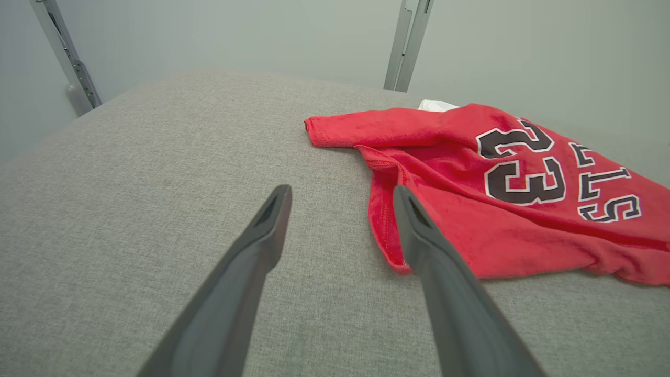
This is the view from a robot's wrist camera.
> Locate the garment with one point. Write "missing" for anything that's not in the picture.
[471, 209]
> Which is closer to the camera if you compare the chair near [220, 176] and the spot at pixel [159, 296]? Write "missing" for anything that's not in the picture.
missing
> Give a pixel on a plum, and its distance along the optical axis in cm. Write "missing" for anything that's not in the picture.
missing
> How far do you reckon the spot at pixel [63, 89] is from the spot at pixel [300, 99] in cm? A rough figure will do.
89cm
